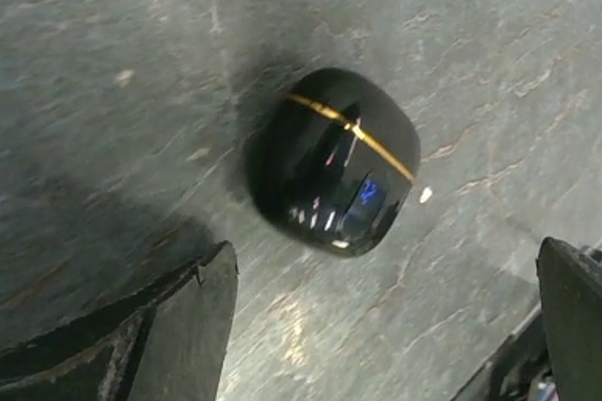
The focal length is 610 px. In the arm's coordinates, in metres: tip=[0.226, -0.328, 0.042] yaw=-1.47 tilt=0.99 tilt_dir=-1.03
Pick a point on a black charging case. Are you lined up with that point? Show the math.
Black charging case: pixel (334, 163)
Going straight down, the gripper lands at: (349, 242)
Gap right in the image ≈ -0.005 m
Gap up in the image ≈ 0.025 m
Image right, in the arm's axes = (cos(yaw), sin(yaw)) = (cos(-1.47), sin(-1.47)) = (0.101, -0.995)
Image up, in the arm's axes = (-sin(yaw), cos(yaw)) = (0.995, 0.101)
Move = gap right · image right + gap up · image up = -0.005 · (0.101, -0.995) + 0.025 · (0.995, 0.101) = (0.024, 0.008) m
Target = tip + move = (0.226, -0.328) + (0.024, 0.008) = (0.250, -0.320) m
Length of the move = √(0.024² + 0.008²) = 0.025 m
Lined up (within 0.02 m)? 0.025 ≥ 0.02, so no
